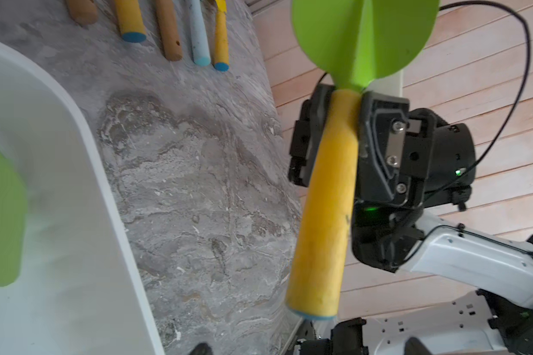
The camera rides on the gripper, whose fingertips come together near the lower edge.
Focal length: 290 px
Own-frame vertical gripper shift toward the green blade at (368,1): Up.
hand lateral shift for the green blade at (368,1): Right: 2.9 centimeters.
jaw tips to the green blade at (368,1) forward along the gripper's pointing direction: 10.3 centimeters.
